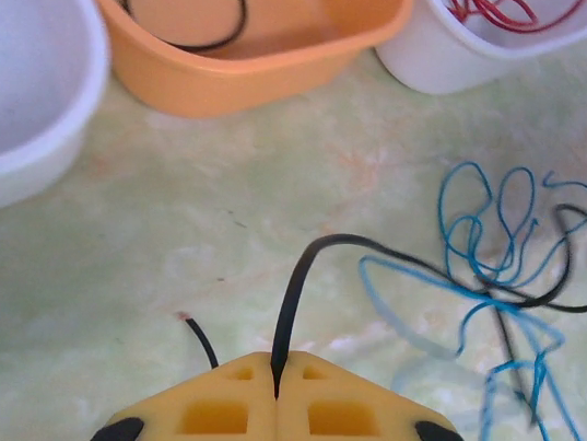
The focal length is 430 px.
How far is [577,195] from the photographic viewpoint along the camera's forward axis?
335mm

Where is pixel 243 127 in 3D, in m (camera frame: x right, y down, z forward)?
(-0.028, -0.052, 0.237)

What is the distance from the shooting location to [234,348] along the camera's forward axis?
0.202 metres

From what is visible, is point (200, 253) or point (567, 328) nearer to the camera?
point (200, 253)

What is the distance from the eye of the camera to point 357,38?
19.7 cm

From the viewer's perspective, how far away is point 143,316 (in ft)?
0.623

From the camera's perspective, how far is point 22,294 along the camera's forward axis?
173 mm

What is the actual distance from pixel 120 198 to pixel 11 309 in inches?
2.56

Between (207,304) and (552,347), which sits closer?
(207,304)

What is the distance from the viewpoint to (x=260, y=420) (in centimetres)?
6.4

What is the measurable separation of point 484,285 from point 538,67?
0.208 m

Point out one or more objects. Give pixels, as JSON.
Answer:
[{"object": "black cable", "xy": [338, 240]}]

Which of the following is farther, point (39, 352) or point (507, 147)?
point (507, 147)

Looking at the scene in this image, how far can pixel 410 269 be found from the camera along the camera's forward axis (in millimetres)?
255

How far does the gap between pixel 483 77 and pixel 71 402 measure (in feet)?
0.955

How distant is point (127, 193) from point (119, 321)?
60 millimetres

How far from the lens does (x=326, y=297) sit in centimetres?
22.9

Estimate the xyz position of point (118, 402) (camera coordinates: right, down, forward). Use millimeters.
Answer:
(-73, 76, 177)
